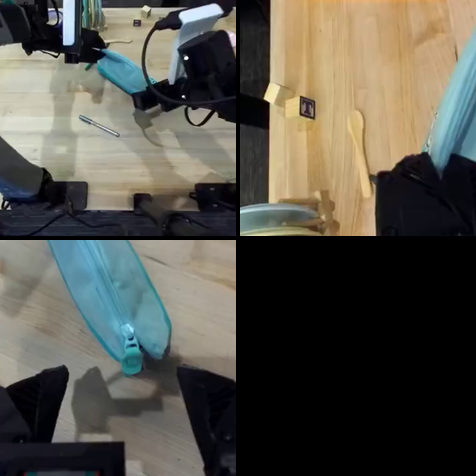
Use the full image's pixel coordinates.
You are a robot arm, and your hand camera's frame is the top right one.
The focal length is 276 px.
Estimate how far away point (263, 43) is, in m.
2.112
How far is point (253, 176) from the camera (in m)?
1.918
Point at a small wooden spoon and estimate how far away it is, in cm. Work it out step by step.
Position in the image: (358, 152)
Endpoints: (354, 110), (365, 197)
Apparent span = √((365 − 354)² + (197 − 110)²) = 88 px
True span ≈ 11.0 cm
Distance from the camera = focal length × true span ÷ apparent span = 276 × 11.0 ÷ 88 = 34.5 cm
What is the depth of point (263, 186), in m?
1.833
